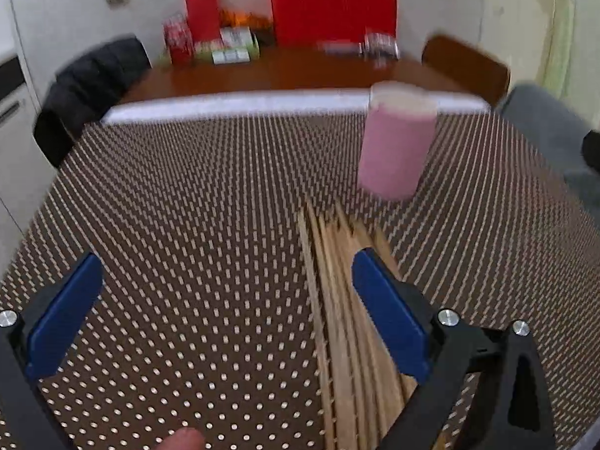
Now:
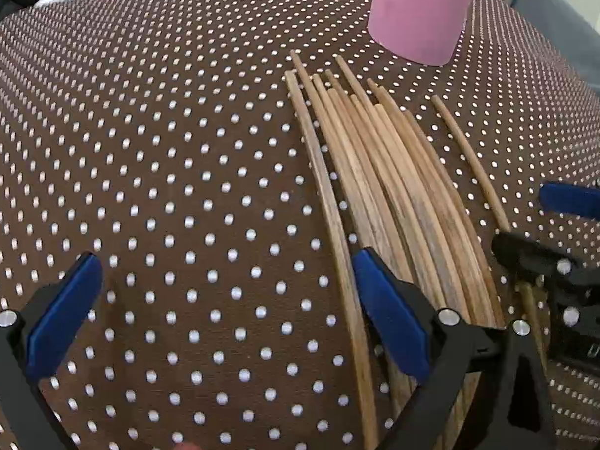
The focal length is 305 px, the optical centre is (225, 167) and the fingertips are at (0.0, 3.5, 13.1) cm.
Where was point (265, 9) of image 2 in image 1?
[288, 153]
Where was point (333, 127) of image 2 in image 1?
[324, 259]
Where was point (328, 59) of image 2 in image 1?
[330, 199]
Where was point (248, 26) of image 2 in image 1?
[274, 171]
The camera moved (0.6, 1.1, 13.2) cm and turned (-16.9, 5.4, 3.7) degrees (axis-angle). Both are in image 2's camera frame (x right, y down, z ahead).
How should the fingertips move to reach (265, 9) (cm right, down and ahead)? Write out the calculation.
Match in image 1: (288, 153)
Lens distortion: too large to triangulate
Depth by eye ≈ 24.3 cm
Right of the camera ≈ 3.5 cm
Down from the camera ≈ -14.0 cm
From the fingertips = (right, down, depth) - fingertips = (3.5, -14.0, 24.3) - (0.0, 3.5, 13.1) = (3.5, -17.5, 11.2) cm
If I closed now, would that point be between the fingertips? no
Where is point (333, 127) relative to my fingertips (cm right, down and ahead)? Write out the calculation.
Match in image 1: (324, 259)
Lens distortion: too large to triangulate
Depth by eye ≈ 15.1 cm
Right of the camera ≈ 5.6 cm
Down from the camera ≈ -2.0 cm
From the fingertips = (right, down, depth) - fingertips = (5.6, -2.0, 15.1) - (0.0, 3.5, 13.1) = (5.6, -5.5, 2.0) cm
If I closed now, would that point be between the fingertips? no
